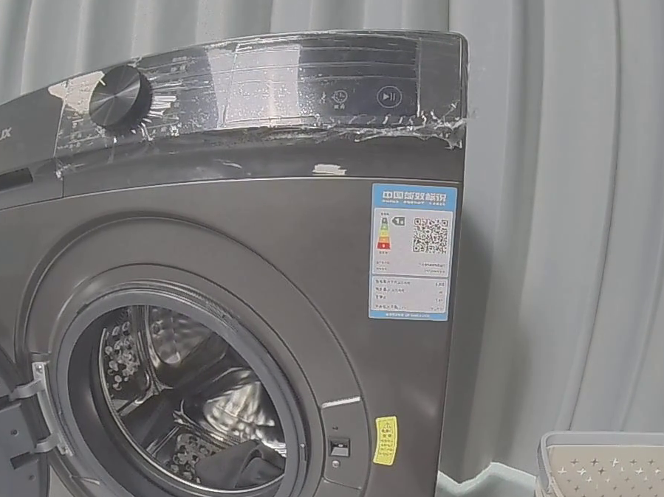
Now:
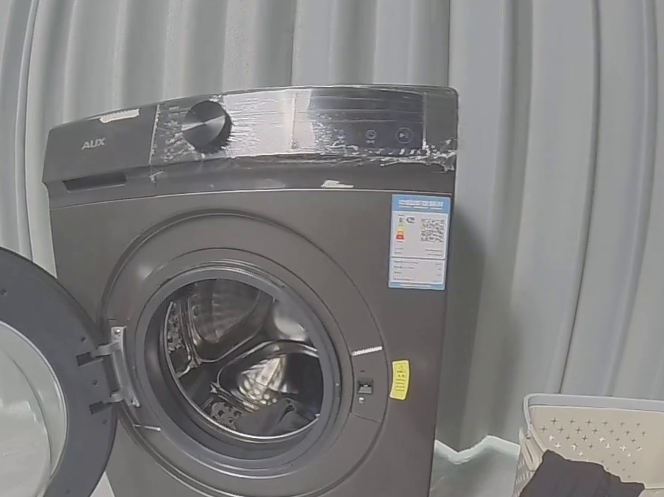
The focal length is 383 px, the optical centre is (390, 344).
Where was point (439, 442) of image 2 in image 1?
[440, 474]
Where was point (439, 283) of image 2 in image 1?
[440, 311]
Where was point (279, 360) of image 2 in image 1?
[252, 387]
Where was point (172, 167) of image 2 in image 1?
[80, 158]
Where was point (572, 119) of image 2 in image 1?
[592, 105]
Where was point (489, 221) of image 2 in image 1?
[497, 226]
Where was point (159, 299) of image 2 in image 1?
[78, 329]
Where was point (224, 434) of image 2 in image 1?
[177, 487]
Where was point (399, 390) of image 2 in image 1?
[384, 453]
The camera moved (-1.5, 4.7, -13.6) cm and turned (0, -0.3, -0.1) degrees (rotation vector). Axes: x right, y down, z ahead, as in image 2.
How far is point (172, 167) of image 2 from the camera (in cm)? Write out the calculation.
Same point in image 1: (80, 158)
Lens distortion: too large to triangulate
Depth ≈ 41.4 cm
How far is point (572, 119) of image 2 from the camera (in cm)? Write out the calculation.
Same point in image 1: (592, 105)
Lens distortion: too large to triangulate
Depth ≈ 84.5 cm
